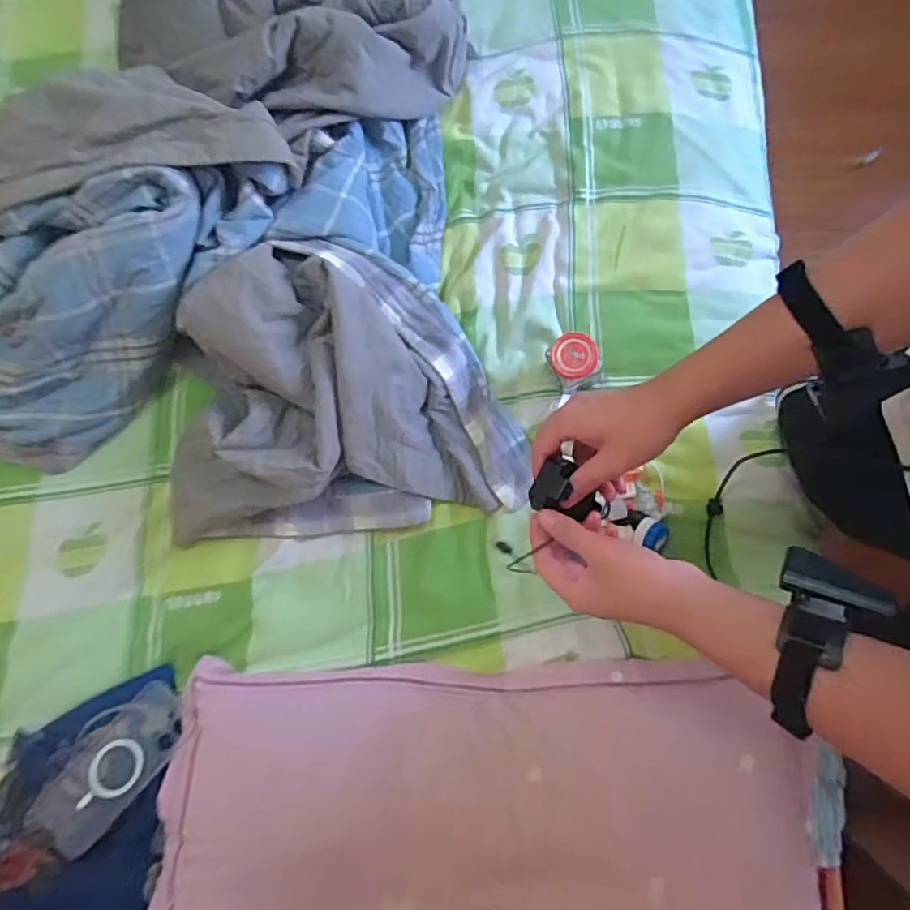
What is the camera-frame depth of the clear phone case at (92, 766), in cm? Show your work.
Edge pixels: (178, 693), (39, 840)
Real size across the view ~ 23.3 cm
Apparent size = sqrt((178 - 39)**2 + (840 - 693)**2) = 202 px
Focal length ~ 600 px
Distance = focal length * real size / apparent size = 600 * 23.3 / 202 = 69.2 cm
